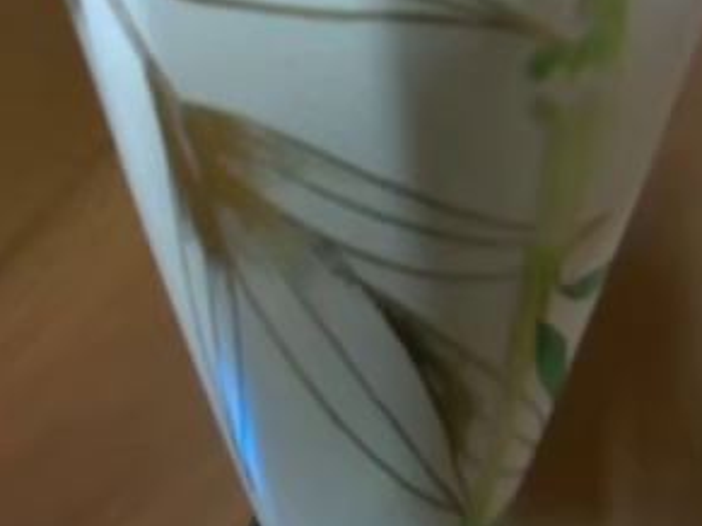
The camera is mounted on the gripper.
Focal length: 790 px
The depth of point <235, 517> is 12.2 inches.
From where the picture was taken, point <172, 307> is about 12.9 inches away.
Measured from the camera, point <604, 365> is 10.8 inches away.
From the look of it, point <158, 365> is 12.9 inches from the camera.
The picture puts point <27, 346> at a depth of 13.6 inches.
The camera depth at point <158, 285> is 13.1 inches.
